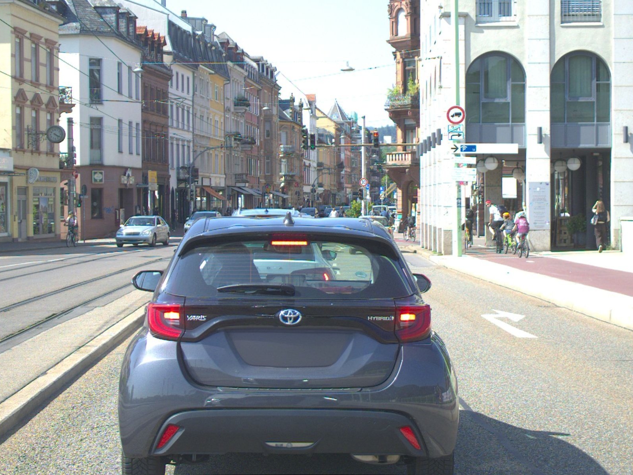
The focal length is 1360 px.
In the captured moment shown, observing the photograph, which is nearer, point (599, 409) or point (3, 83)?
point (599, 409)

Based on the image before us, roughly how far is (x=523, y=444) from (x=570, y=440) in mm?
364

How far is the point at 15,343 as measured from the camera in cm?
1519

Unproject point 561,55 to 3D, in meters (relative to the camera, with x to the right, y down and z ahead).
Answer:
(8.21, -6.07, 45.55)

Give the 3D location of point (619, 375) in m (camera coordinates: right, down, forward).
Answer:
(2.91, 1.31, 13.05)

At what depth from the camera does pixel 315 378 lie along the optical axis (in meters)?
6.67

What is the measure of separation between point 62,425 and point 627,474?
3.90m

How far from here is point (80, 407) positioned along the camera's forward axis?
10.4 metres

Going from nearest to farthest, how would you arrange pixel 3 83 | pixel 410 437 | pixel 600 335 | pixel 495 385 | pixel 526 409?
pixel 410 437 → pixel 526 409 → pixel 495 385 → pixel 600 335 → pixel 3 83

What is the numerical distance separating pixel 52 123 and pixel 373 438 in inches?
2634

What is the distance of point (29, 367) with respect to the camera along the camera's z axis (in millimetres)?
12412

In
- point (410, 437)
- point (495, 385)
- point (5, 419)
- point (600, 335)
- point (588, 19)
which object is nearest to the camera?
point (410, 437)

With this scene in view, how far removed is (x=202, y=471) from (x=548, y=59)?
131 ft

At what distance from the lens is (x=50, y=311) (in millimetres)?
19774

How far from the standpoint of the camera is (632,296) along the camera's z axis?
21779 millimetres

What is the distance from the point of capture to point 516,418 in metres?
10.3

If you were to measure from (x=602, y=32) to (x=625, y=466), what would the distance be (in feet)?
127

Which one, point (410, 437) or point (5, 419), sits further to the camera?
point (5, 419)

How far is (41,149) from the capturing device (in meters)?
69.9

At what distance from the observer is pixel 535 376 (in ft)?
42.6

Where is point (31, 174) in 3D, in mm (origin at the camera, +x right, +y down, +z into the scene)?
(-14361, -3136, 67945)

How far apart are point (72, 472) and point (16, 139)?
61.2m
